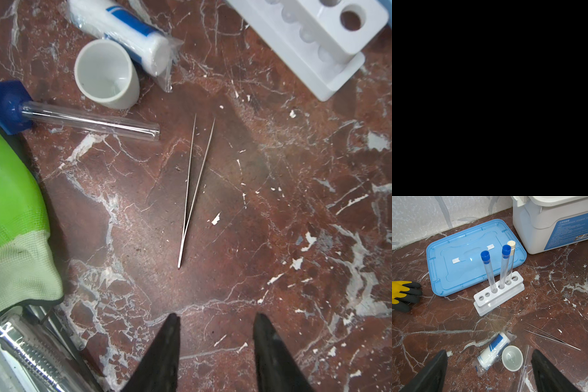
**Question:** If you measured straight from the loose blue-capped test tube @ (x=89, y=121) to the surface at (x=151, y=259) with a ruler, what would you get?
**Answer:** About 13.2 centimeters.

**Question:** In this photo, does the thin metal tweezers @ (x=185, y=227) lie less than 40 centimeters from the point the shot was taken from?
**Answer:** Yes.

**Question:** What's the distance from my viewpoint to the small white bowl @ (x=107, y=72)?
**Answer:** About 18.7 centimeters.

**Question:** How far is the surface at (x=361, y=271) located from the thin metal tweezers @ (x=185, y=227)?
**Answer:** About 16.5 centimeters.

